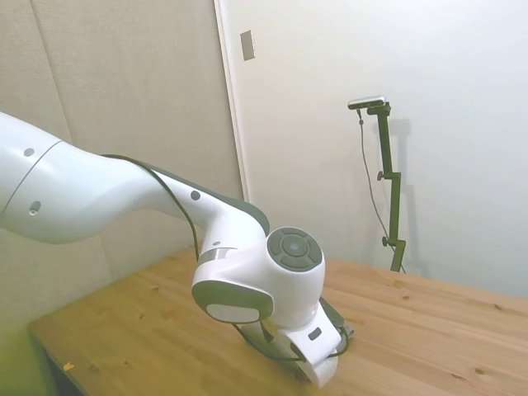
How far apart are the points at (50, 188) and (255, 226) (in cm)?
26.1
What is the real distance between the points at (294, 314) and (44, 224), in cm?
31.7
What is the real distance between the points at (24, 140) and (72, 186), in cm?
6.1
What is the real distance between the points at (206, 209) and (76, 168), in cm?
18.6
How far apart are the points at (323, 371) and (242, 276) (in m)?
0.205
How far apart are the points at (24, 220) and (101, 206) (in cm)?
6.9
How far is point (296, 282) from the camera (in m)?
0.391
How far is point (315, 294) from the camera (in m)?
0.422
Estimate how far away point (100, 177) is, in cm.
35.5
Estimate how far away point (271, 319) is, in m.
0.468
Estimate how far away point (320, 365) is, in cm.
47.0
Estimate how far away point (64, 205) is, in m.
0.325
